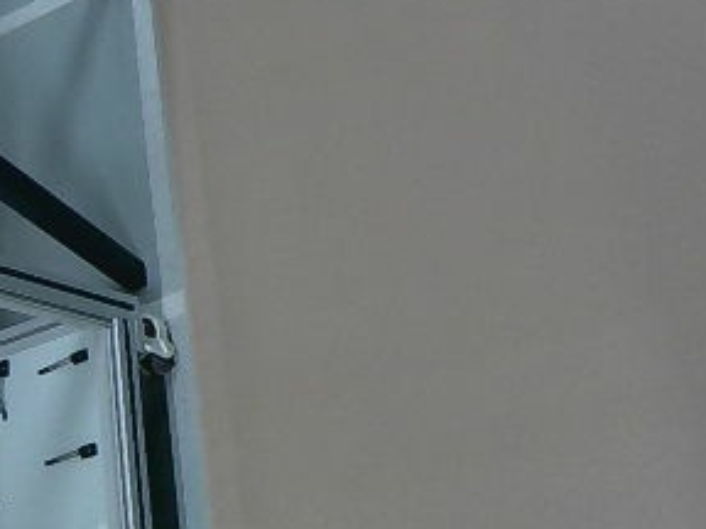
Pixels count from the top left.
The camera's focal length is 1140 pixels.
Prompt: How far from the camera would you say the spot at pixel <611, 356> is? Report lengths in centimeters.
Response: I'd estimate 51.5 cm.

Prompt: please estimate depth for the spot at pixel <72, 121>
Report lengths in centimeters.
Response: Its depth is about 176.0 cm.

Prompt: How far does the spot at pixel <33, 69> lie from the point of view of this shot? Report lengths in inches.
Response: Looks like 72.3 in.

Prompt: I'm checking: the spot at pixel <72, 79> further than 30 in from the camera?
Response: Yes.

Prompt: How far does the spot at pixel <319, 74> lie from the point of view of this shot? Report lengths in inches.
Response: Roughly 24.6 in from the viewpoint.

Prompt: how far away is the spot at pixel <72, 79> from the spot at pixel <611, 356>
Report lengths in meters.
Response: They're about 1.424 m apart.

